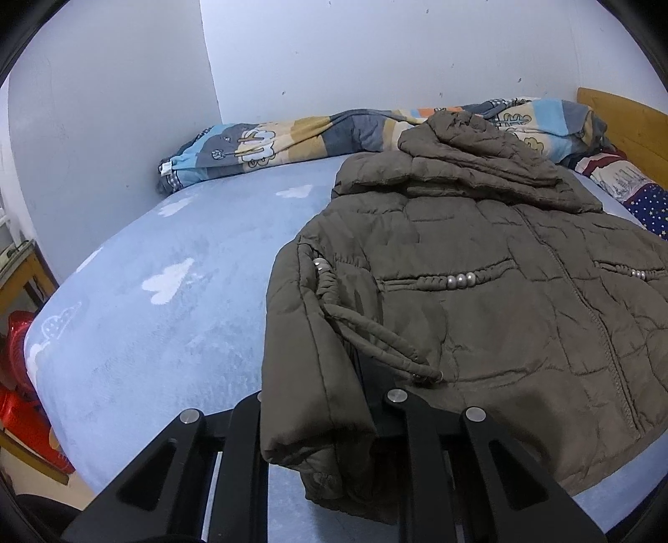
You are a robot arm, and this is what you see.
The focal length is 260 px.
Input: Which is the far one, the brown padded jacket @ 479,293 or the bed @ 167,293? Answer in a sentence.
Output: From the camera's viewpoint, the farther of the brown padded jacket @ 479,293 and the bed @ 167,293 is the bed.
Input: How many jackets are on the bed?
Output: There is one jacket on the bed.
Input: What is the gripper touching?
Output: A padded jacket's sleeve
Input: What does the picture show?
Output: A black gripper is at the sleeve of a brownish-grey padded jacket lying on a bed with a light blue sheet, with a folded colourful quilt along the wall behind it.
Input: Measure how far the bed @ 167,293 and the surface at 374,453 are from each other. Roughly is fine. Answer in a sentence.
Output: A straight line from the bed @ 167,293 to the surface at 374,453 would be 310 millimetres long.
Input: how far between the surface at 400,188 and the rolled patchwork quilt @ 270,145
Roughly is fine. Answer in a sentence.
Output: The actual distance between the surface at 400,188 and the rolled patchwork quilt @ 270,145 is close to 544 millimetres.
